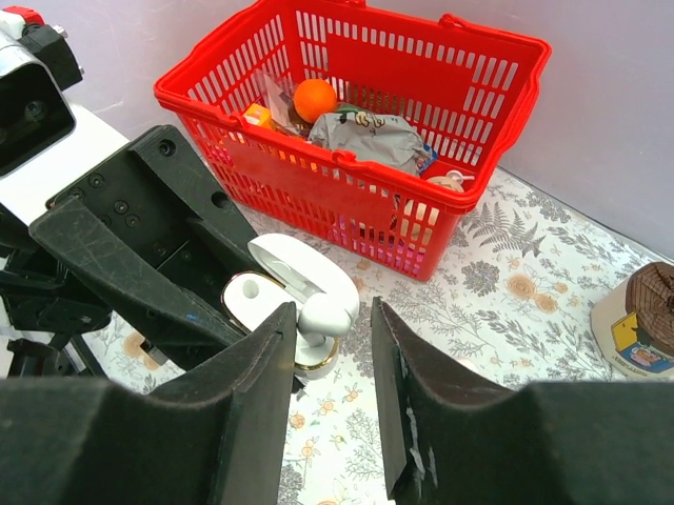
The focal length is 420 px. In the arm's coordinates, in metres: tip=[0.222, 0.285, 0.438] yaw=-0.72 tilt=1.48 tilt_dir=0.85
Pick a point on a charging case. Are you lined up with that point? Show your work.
Charging case: pixel (300, 273)
Spot straight below the gripper: (333, 310)
Gap right in the picture ≈ -0.012 m
Gap up in the picture ≈ 0.015 m
Picture right, in the arm's axes = (cos(yaw), sin(yaw)) = (cos(-0.72), sin(-0.72)) = (0.752, -0.659)
Picture up, in the arm's axes = (-sin(yaw), cos(yaw)) = (0.659, 0.752)
Move = gap right · picture right + gap up · picture up = -0.012 · (0.752, -0.659) + 0.015 · (0.659, 0.752) = (0.001, 0.019) m
New position = tip + move = (0.222, 0.285) + (0.001, 0.019) = (0.223, 0.304) m
Distance to move = √(0.001² + 0.019²) = 0.019 m
Lined up (within 0.02 m)? 0.019 < 0.02, so yes
